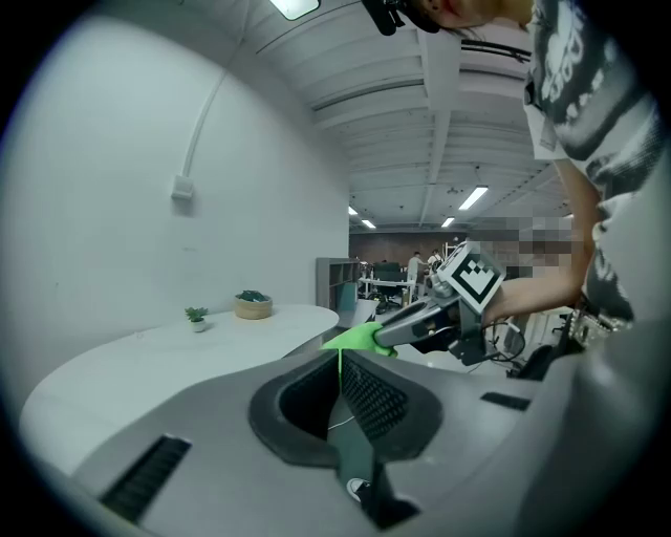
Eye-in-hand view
how far the cloth at (360,338) from the plant at (196,315)
Answer: Around 60.8cm.
how far pixel (409,339) from pixel (263,293)
Answer: Around 96.4cm.
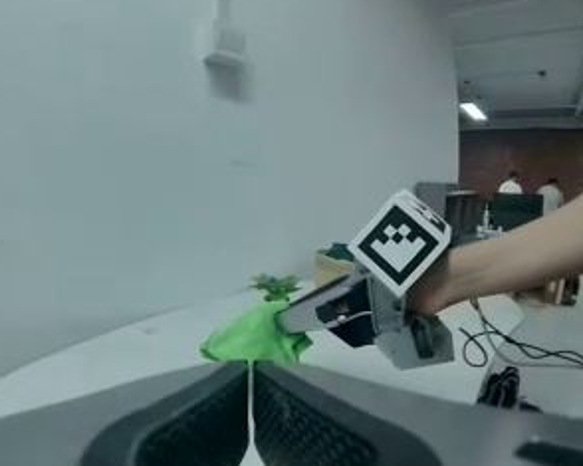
how far pixel (262,229) from the cloth at (256,334)
Answer: Around 43.3cm.
how far pixel (516,135) from pixel (183,252)
Answer: Around 543.4cm.
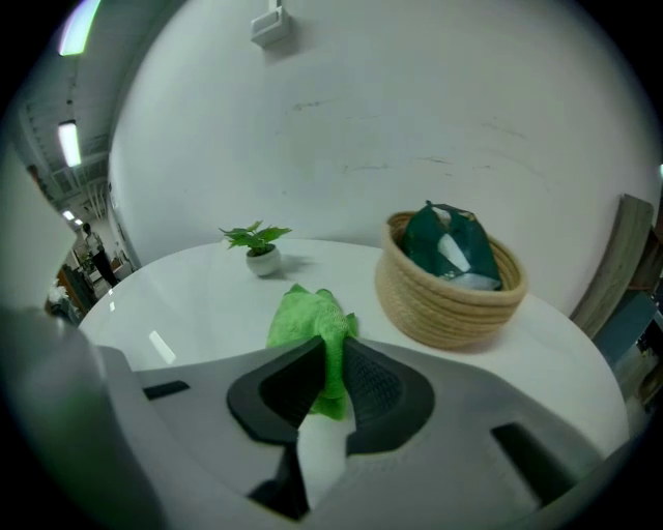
how far pixel (441,265) from the small potted plant at (256,243)
Answer: Around 25.2cm.
how far the cloth at (306,322) from the woven basket at (451,291)
Answer: Around 10.6cm.
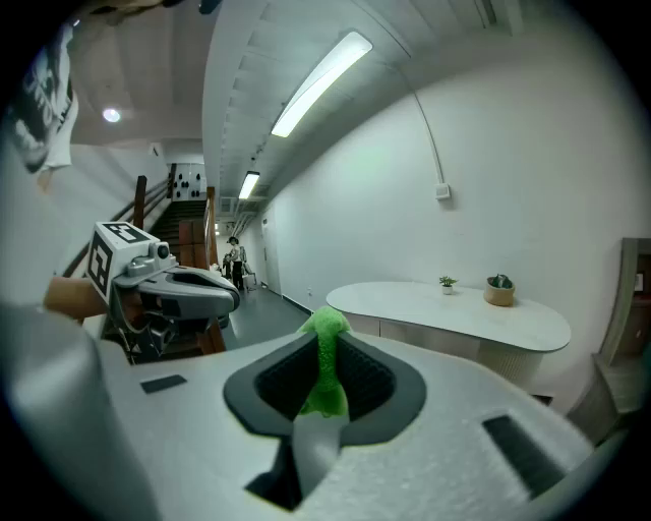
how far pixel (216,199) from the cloth at (327,367)
Answer: Around 432.5cm.
how far pixel (331,213) from pixel (265,131)
Answer: Around 143.6cm.
